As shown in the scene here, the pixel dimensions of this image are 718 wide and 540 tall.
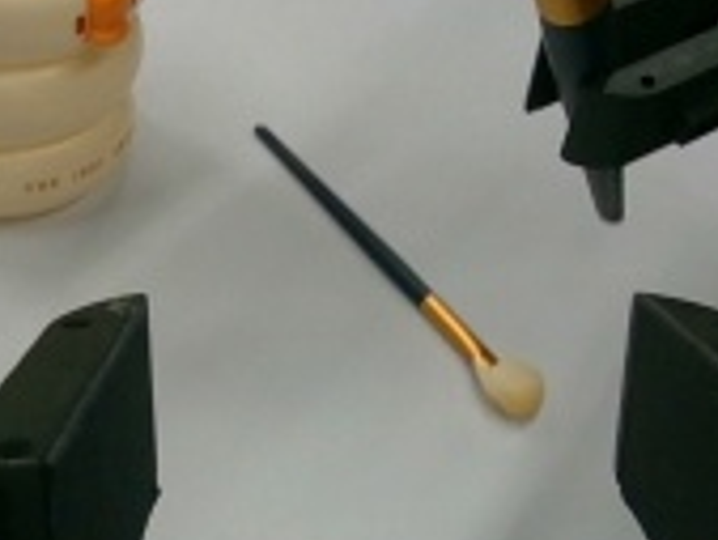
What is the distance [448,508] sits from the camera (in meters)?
0.303

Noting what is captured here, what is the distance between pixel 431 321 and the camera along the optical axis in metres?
0.355

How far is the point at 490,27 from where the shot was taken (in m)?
0.528

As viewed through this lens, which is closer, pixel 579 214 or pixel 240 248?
pixel 240 248

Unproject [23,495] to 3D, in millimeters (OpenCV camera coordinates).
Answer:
(-24, 16, 66)

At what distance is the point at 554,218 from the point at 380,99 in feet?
0.321

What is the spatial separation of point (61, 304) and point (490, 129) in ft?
0.802

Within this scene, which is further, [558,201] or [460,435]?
[558,201]

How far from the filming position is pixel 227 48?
16.35 inches

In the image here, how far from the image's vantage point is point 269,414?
298 mm

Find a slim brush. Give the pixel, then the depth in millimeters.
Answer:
(397,274), 360 millimeters

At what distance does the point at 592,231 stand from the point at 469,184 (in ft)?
0.210

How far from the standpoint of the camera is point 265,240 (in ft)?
1.144

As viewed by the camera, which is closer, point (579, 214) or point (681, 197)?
point (579, 214)

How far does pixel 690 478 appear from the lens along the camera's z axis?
87mm

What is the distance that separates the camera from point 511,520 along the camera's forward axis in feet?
1.017

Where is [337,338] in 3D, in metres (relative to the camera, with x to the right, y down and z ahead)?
(-0.008, 0.025, 0.331)

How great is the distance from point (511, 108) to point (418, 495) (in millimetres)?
244
